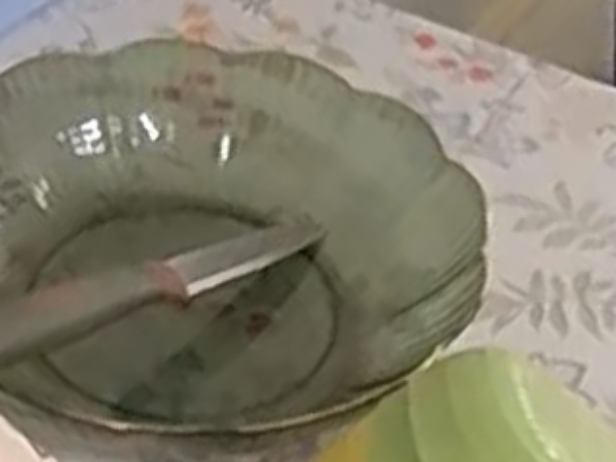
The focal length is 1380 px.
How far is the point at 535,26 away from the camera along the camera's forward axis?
2.330m

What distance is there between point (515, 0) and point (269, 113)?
1670mm

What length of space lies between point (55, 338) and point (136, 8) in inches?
12.82

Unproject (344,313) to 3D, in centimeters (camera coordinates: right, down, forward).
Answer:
(1.6, 3.6, 60.2)

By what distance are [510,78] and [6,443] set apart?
40.4cm

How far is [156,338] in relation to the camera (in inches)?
23.58

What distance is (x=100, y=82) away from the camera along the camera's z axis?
2.156 ft

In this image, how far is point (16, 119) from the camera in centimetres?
64.4

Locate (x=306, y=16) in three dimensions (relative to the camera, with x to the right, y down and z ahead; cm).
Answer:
(-0.1, -12.5, 79.6)

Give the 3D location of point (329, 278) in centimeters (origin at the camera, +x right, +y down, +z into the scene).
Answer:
(0.9, 2.1, 61.7)

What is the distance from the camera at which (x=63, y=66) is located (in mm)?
644

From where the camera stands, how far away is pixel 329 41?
776 mm

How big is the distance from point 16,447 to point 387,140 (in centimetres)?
24.8

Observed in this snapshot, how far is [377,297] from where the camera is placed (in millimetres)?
611

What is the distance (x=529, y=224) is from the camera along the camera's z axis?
66.1 cm

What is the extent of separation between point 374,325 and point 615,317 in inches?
4.39

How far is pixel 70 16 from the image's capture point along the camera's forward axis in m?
0.769

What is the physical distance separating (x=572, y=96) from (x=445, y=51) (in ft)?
0.249
